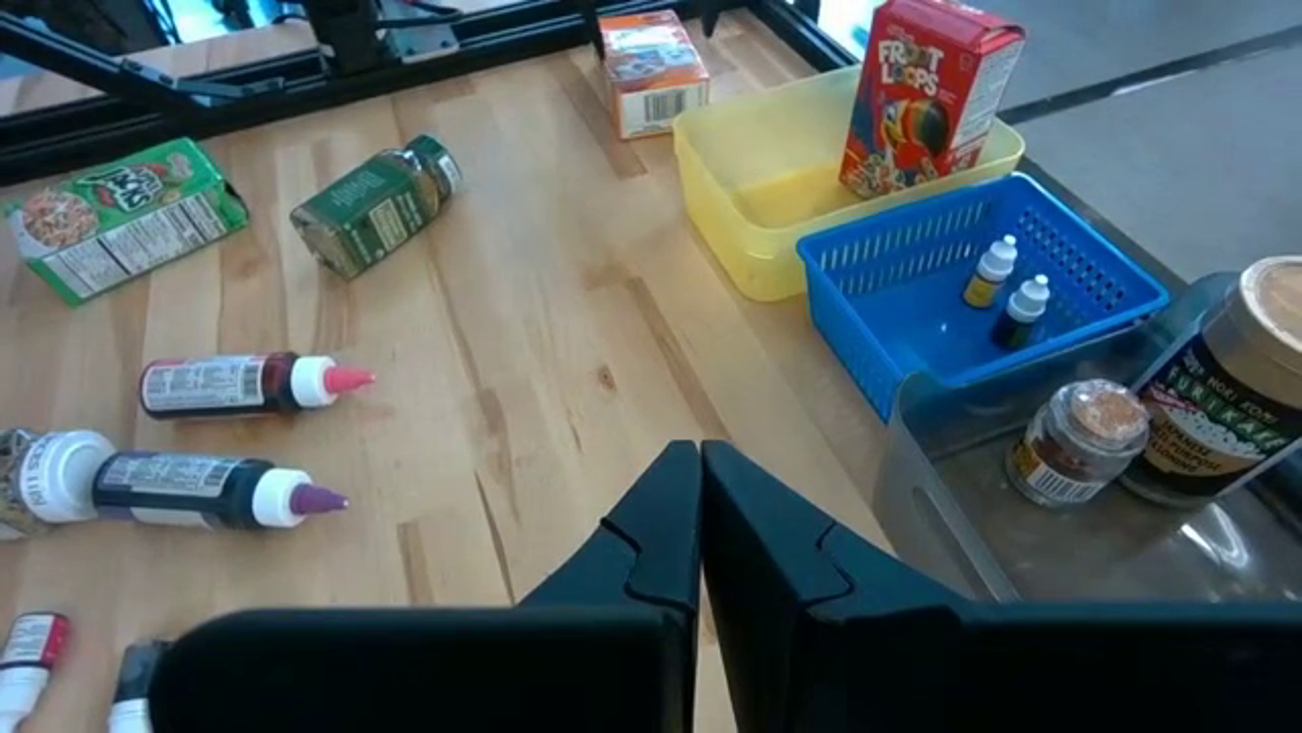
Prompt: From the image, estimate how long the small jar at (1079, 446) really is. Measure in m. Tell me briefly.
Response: 0.065m or so.

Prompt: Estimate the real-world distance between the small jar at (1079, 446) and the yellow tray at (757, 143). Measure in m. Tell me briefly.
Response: About 0.274m, straight-line.

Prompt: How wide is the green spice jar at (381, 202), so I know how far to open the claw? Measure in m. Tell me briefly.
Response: Close to 0.055m.

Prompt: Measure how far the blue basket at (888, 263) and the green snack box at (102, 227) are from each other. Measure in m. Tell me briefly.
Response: About 0.495m, straight-line.

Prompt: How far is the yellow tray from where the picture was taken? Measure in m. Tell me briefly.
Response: Depth: 0.451m.

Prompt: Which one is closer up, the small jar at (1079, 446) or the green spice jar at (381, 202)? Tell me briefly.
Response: That's the small jar.

